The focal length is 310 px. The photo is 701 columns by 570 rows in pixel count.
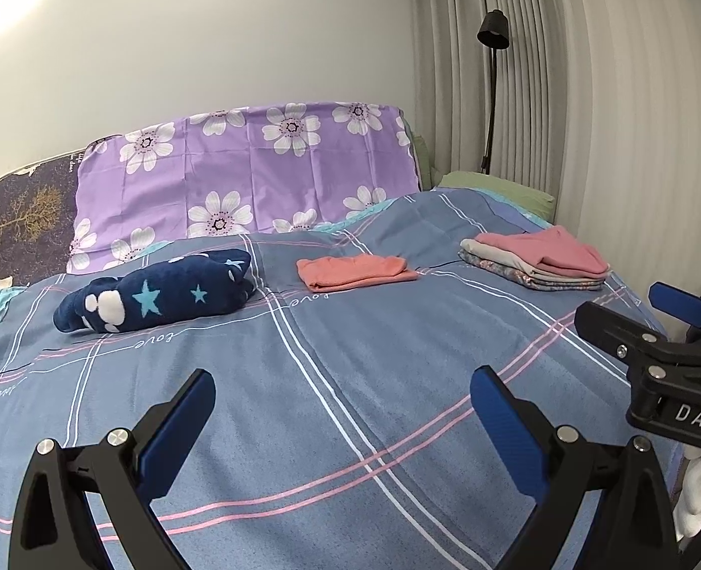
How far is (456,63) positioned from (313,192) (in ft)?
3.13

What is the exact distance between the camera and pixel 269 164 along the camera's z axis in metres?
1.08

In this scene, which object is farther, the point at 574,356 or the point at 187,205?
the point at 187,205

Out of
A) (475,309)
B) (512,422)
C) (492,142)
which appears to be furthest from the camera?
(492,142)

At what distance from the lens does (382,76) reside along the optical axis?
1.30m

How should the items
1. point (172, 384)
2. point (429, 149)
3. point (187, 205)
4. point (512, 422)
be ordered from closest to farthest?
point (512, 422), point (172, 384), point (187, 205), point (429, 149)

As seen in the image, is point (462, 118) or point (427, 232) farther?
point (462, 118)

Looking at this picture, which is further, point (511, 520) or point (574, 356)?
point (574, 356)

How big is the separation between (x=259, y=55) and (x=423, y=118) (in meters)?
0.89

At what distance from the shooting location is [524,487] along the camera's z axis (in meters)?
0.07

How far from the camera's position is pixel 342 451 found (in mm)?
266

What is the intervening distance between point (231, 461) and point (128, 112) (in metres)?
1.34

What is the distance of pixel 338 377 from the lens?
0.35 m

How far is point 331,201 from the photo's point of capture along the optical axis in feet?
3.81

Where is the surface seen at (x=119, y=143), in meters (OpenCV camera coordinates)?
(-0.906, -0.557, 0.871)

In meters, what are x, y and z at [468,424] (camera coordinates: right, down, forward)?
(0.124, 0.147, 0.286)

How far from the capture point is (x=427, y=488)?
22.8 centimetres

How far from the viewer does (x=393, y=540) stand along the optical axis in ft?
0.60

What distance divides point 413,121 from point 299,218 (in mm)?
905

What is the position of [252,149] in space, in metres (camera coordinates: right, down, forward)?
(-0.369, -0.514, 1.054)

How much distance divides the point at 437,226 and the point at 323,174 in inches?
21.47

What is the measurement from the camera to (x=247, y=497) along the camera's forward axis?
0.704 ft

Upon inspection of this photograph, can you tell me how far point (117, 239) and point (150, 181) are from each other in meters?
0.24
